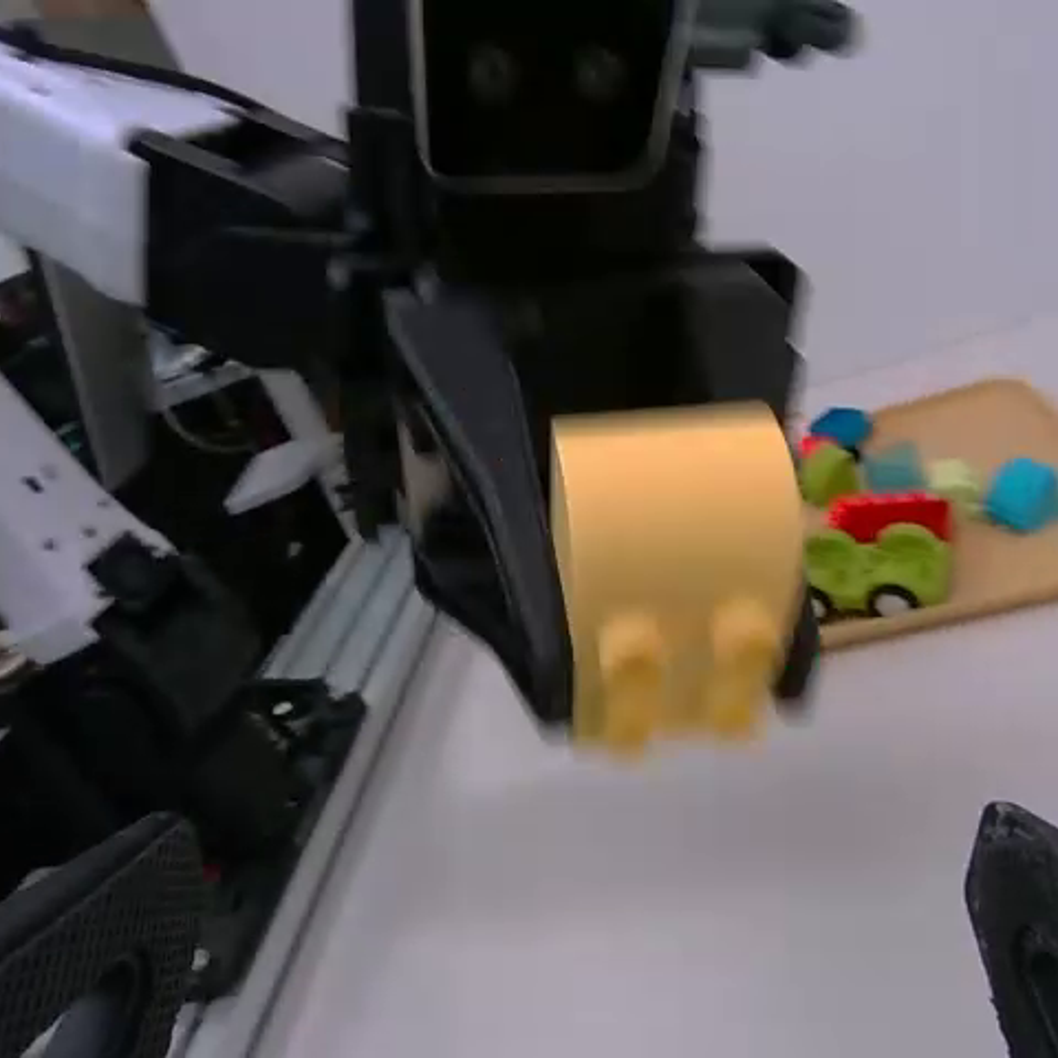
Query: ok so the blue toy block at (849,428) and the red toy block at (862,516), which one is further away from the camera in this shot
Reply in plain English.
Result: The blue toy block is farther.
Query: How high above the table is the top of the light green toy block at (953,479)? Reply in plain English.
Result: It reaches 35 mm.
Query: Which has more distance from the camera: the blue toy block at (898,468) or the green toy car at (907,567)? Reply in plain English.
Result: The more distant is the blue toy block.
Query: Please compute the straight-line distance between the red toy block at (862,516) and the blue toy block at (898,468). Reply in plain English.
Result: Roughly 59 mm.
